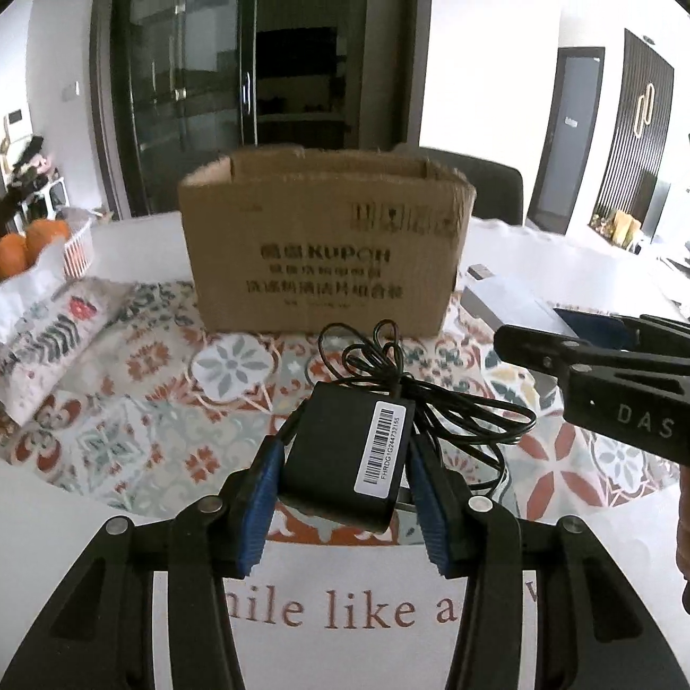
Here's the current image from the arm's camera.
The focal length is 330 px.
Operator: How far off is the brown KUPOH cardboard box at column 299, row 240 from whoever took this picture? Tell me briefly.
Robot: Depth: 0.237 meters.
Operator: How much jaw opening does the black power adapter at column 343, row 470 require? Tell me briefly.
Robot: Something like 0.039 meters.
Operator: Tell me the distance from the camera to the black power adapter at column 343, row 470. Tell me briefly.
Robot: Depth: 0.106 meters.
